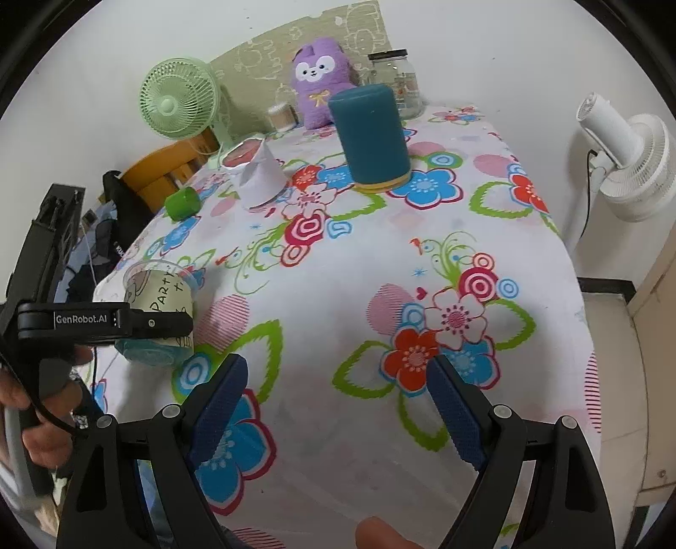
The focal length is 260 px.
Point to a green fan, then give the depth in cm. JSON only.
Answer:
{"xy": [179, 104], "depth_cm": 37.0}

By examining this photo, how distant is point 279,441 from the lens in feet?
0.428

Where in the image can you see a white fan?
[625,161]

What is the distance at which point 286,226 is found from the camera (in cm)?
26.1

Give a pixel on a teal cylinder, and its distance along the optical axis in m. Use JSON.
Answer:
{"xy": [369, 139], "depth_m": 0.211}

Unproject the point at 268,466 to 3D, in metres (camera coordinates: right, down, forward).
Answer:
(-0.039, 0.103, 0.121)

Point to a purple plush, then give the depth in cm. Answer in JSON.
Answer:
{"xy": [321, 80], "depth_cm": 40.3}

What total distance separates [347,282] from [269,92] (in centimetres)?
62.4

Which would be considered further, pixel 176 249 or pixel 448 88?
pixel 448 88

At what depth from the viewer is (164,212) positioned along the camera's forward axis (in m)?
0.477

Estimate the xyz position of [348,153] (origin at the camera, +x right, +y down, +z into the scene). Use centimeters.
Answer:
(1.2, -13.6, 23.8)

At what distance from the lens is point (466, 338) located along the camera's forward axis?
13.7 cm

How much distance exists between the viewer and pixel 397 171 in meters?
0.238

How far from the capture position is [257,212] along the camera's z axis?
30.5 cm

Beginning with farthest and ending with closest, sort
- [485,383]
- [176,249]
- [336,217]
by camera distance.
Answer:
1. [176,249]
2. [336,217]
3. [485,383]

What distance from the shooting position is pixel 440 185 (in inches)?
9.26

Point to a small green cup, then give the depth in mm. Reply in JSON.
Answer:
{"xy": [182, 203], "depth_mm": 362}

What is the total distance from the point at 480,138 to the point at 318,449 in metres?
0.408

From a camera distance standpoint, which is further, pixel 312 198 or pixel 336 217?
pixel 312 198

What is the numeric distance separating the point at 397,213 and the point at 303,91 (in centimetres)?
42.6

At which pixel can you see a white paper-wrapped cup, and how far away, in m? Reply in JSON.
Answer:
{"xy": [255, 173], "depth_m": 0.274}

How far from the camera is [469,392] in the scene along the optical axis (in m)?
0.081

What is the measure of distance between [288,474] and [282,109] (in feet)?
2.241
